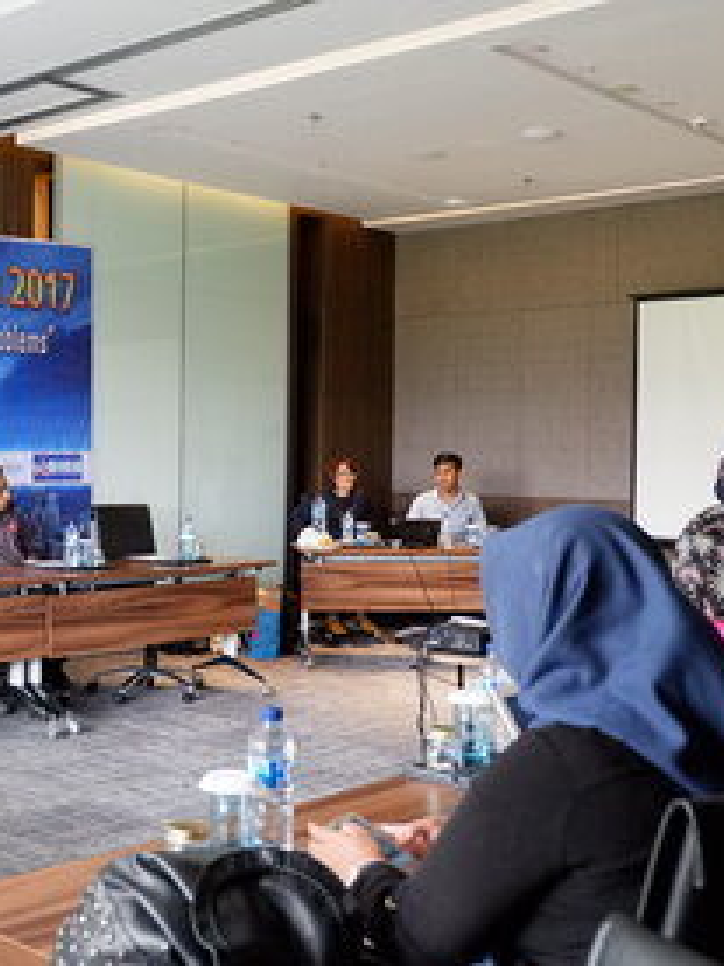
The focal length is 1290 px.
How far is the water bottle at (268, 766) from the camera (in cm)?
191.6
